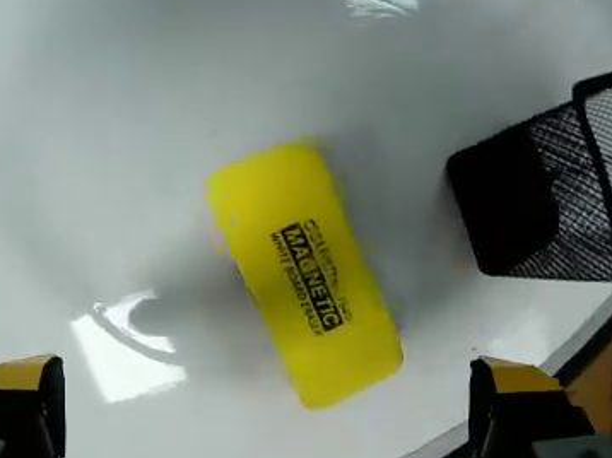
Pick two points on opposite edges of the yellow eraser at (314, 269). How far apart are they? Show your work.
Actual span ≈ 4.6 cm
Edge pixels: (253, 298), (358, 249)
Span in the image = √((358 - 253)² + (298 - 249)²) = 116 px
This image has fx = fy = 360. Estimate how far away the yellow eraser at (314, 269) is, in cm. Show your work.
Distance from the camera = focal length · actual span / span in the image = 360 · 4.6 / 116 = 14.3 cm
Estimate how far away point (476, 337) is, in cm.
16.7
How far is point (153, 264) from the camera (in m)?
0.162
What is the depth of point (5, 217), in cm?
15.9
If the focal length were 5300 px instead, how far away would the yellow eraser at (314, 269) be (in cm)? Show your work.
Distance from the camera = focal length · actual span / span in the image = 5300 · 4.6 / 116 = 210.2 cm
